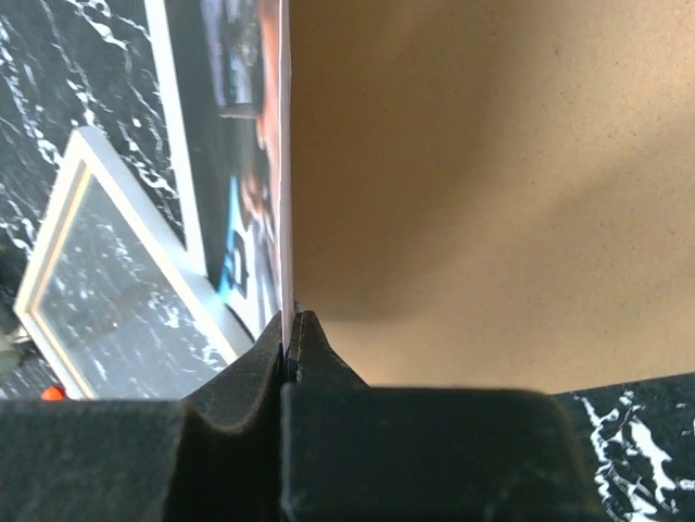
point [387, 288] depth: 28.4 centimetres
point [674, 247] or point [580, 389] farther away: point [580, 389]
point [530, 351] depth from viewpoint: 25.1 centimetres
camera-to-point [588, 29] distance: 19.2 centimetres
point [512, 131] z distance from camera: 21.9 centimetres
viewer distance to point [568, 127]: 20.8 centimetres
